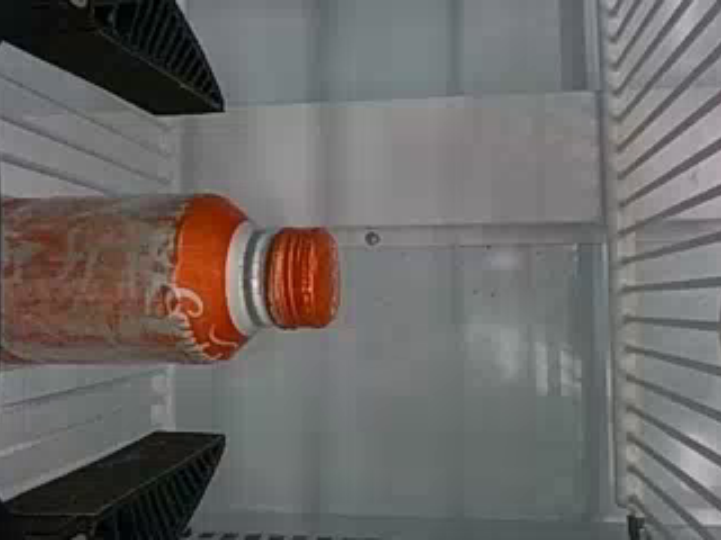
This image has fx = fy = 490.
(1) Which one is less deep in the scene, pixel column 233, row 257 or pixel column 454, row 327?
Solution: pixel column 233, row 257
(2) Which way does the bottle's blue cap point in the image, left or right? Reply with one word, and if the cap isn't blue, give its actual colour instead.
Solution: Orange
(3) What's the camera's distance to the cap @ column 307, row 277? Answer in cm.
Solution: approx. 16.8 cm
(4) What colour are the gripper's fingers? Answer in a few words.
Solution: Black
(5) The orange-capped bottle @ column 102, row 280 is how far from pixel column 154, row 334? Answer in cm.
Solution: approx. 2.3 cm
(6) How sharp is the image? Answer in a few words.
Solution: Slightly blurry and low quality
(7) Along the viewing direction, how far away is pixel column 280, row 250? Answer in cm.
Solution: approx. 17.0 cm
